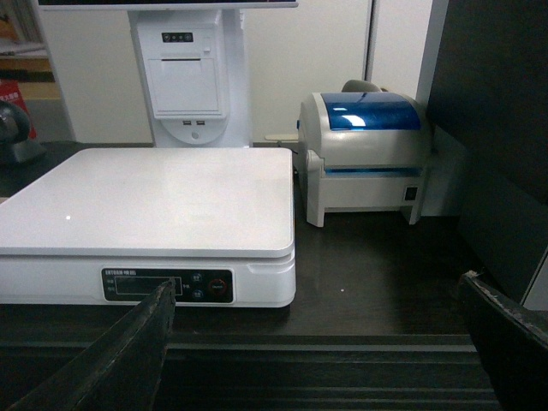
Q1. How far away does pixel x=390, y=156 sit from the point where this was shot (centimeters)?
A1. 47.0 centimeters or so.

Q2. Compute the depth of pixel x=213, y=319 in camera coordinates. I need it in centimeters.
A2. Approximately 36.9 centimeters.

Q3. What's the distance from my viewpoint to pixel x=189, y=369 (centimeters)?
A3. About 37.8 centimeters from the camera.

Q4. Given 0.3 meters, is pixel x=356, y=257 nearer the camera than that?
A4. No.

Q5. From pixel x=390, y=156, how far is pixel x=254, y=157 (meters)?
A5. About 0.201 meters, straight-line.

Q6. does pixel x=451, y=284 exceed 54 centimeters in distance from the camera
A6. No.

